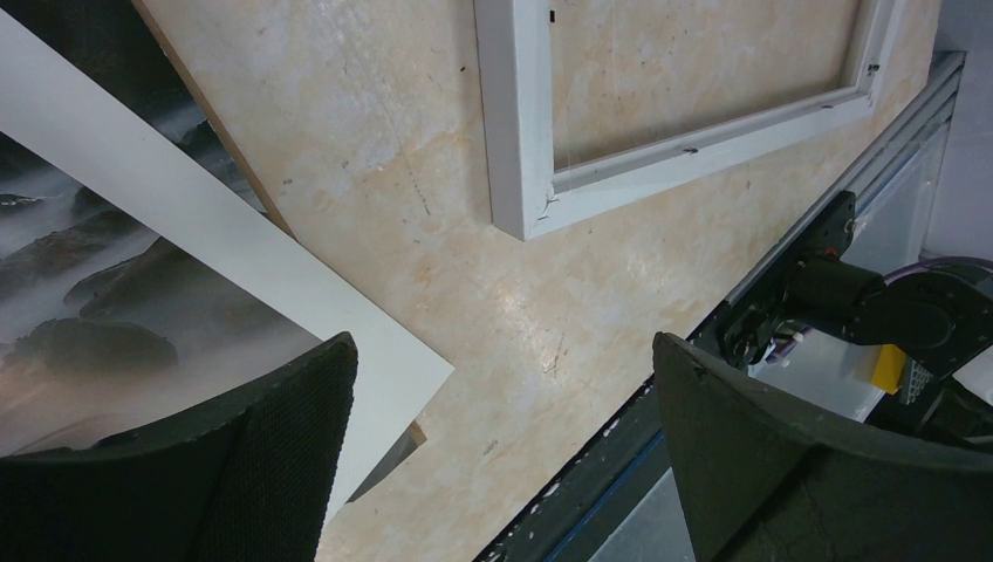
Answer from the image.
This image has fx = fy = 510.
Question: Does the pane at (670,67) lie closer than 40 centimeters to the tips of the claw?
Answer: yes

